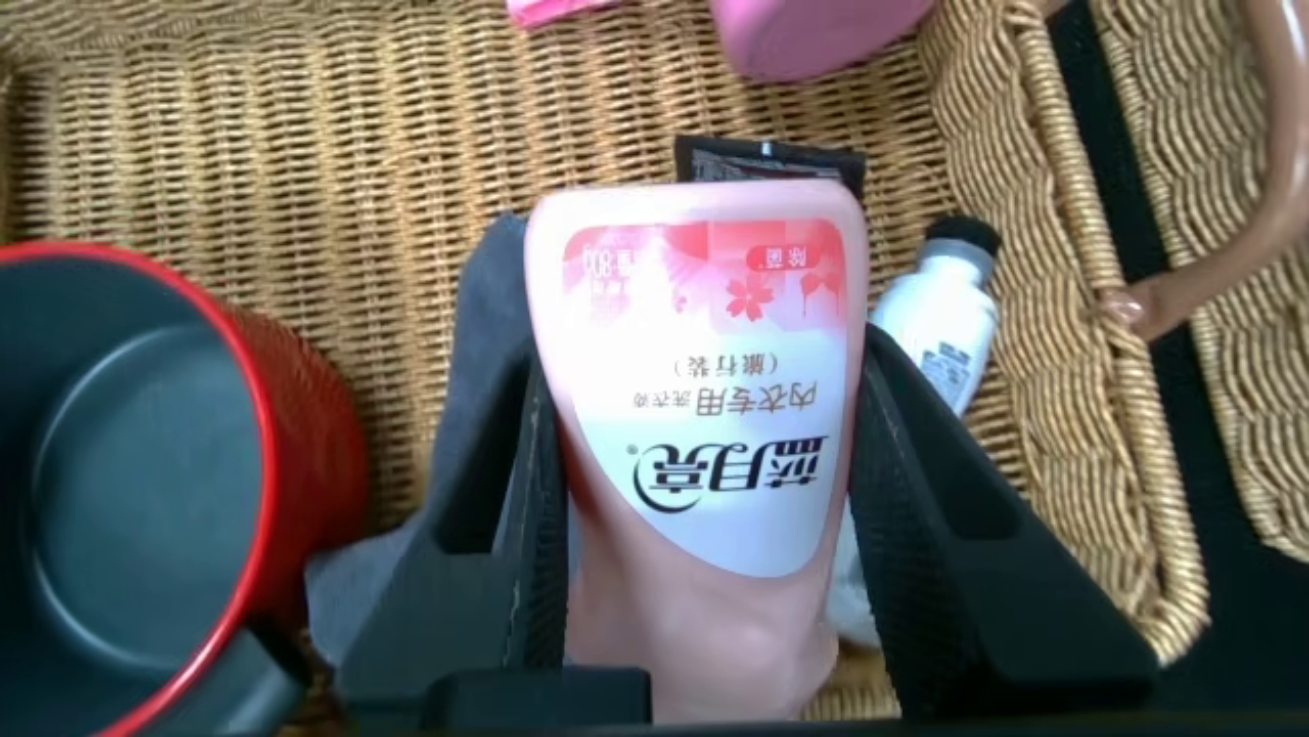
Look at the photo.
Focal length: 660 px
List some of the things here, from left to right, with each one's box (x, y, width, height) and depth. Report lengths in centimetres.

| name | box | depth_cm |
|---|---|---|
| wicker basket | [0, 0, 1207, 661] | 27.5 |
| red mug | [0, 242, 368, 493] | 25.6 |
| gray cloth | [305, 215, 227, 450] | 19.5 |
| white bottle | [826, 217, 174, 430] | 21.9 |
| wicker basket | [1094, 0, 215, 561] | 24.5 |

